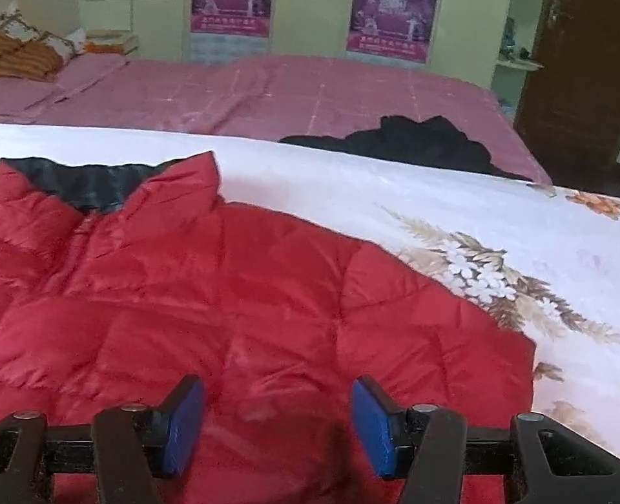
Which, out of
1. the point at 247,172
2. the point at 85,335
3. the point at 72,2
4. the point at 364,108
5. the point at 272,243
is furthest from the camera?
the point at 72,2

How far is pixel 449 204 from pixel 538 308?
12.7 cm

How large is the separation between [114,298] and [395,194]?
0.809 feet

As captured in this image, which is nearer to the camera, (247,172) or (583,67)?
(247,172)

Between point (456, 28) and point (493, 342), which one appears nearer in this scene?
point (493, 342)

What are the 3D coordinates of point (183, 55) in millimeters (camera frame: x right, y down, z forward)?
(-584, -925, 2056)

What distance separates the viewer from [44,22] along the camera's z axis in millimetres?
1605

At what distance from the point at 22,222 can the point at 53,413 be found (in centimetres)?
15.4

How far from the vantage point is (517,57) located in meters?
2.24

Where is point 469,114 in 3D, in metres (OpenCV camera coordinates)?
(0.492, -0.425, 1.371)

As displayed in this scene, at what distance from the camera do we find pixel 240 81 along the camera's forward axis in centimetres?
137.4

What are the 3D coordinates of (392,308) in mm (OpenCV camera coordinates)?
(47, 31, 264)

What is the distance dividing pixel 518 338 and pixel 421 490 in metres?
0.21

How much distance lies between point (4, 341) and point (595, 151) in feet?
10.24

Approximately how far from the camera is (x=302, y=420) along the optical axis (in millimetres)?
190

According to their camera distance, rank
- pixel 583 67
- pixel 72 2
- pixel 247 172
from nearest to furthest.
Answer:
1. pixel 247 172
2. pixel 72 2
3. pixel 583 67

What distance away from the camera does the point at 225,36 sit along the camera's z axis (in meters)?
2.00

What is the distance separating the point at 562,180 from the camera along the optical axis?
235.7cm

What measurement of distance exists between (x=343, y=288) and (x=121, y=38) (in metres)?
2.08

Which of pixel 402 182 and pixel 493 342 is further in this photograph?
pixel 402 182

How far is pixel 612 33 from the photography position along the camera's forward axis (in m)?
2.13

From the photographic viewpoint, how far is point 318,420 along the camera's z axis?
190 millimetres

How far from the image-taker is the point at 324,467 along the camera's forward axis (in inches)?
6.67
